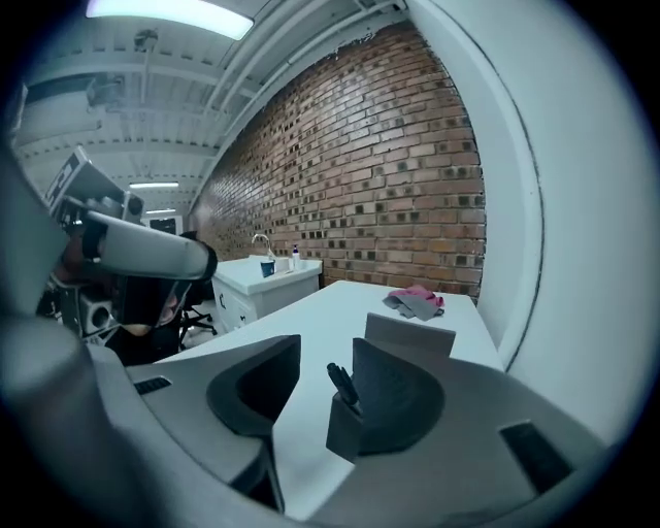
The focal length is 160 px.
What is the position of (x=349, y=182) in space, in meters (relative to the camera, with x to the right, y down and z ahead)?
(0.098, -0.438, 0.789)

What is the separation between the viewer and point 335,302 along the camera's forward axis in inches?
21.42

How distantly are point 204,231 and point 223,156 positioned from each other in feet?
6.523

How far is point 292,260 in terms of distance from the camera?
41.78 inches

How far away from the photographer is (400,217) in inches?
26.25

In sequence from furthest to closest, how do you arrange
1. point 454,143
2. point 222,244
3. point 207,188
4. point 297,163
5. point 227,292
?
point 207,188 > point 222,244 > point 297,163 > point 227,292 > point 454,143

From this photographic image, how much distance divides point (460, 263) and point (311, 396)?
0.696 meters

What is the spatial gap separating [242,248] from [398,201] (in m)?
1.737

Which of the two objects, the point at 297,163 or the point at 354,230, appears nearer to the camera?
the point at 354,230

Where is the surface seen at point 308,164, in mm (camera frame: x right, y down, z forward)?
(-148, -656, 938)

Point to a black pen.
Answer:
[339, 384]

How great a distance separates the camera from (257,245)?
1.487 metres

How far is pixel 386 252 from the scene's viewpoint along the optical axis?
733 mm

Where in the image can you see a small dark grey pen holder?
(345, 425)

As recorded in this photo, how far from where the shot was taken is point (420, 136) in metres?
0.534

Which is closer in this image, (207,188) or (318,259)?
(318,259)

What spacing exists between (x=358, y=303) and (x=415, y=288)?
9.57 inches

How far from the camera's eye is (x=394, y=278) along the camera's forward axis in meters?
0.727

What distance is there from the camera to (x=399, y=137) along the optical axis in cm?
58.7
